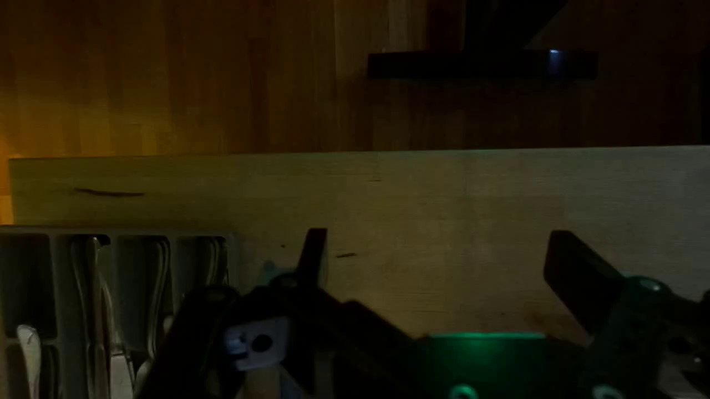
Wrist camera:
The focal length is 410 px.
Looking at point [407, 169] and point [456, 30], what sits nearer the lens is point [407, 169].
Point [656, 42] is at a depth of 107.3 cm.
By my estimate, point [88, 114] is 130.6 cm from the camera.
Relative to the camera, point [147, 91] sits at a depth of 127.2 cm.
The scene depth at point [502, 363] is 8.8 cm.
